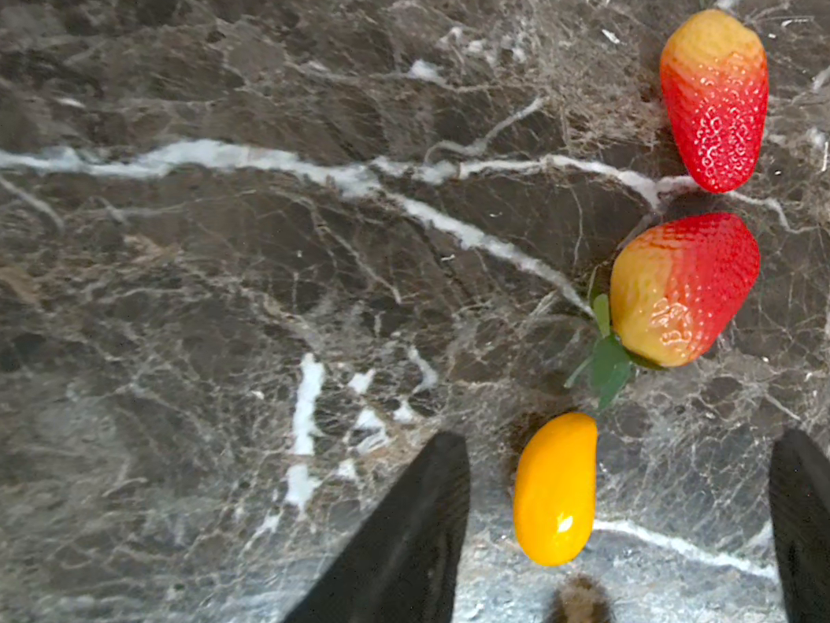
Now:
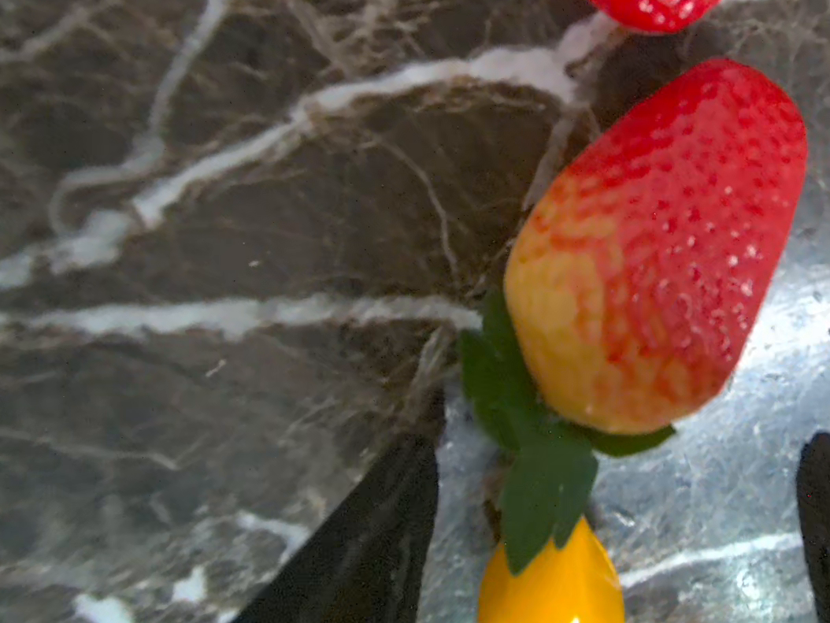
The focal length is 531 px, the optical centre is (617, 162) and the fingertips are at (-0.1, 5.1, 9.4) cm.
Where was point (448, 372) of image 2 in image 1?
[549, 318]
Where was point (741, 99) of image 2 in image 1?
[737, 229]
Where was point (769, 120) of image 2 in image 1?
[747, 243]
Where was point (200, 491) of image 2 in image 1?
[401, 322]
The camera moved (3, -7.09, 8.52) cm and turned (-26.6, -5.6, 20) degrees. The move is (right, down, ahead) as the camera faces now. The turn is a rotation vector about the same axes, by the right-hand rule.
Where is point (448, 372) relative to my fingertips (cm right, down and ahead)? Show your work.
Match in image 1: (549, 318)
Lens distortion: small
With the camera's turn undone = (549, 318) rotated by (26.6, 5.6, -20) degrees = (615, 75)
Parallax in y = 75 - 372 = -297 px
Pixels from centre = 75 - 162 = -87 px
Depth = (focal length × move down - pixels from centre × move ahead) / parallax = (531 × (-7.09) - (-87) × 8.52) / (-297) = (-3764.79 - (-741.24)) / (-297) = -3023.55 / (-297) = 10.2 cm
Right of the camera ≈ -3.2 cm
Down from the camera ≈ 3.8 cm
From the fingertips = (right, down, depth) - fingertips = (-3.2, 3.8, 10.2) - (-0.1, 5.1, 9.4) = (-3.1, -1.3, 0.8) cm
Would closing now pinch that exact spot? maybe
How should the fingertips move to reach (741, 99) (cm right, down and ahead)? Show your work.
Match in image 1: (737, 229)
Lens distortion: small
With the camera's turn undone = (737, 229) rotated by (26.6, 5.6, -20) degrees = (775, -83)
Parallax in y = -83 - 99 = -182 px
Pixels from centre = -83 - 162 = -245 px
Depth = (focal length × move down - pixels from centre × move ahead) / parallax = (531 × (-7.09) - (-245) × 8.52) / (-182) = (-3764.79 - (-2087.4)) / (-182) = -1677.39 / (-182) = 9.2 cm
Right of the camera = (x - centre x) × depth / focal length = (741 - 617) × 9.2 / 531 = 2.1 cm
Down from the camera = (y - centre y) × depth / focal length = (99 - 162) × 9.2 / 531 = -1.1 cm
From the fingertips = (right, down, depth) - fingertips = (2.1, -1.1, 9.2) - (-0.1, 5.1, 9.4) = (2.2, -6.2, -0.2) cm
Would closing now pinch that exact spot? no
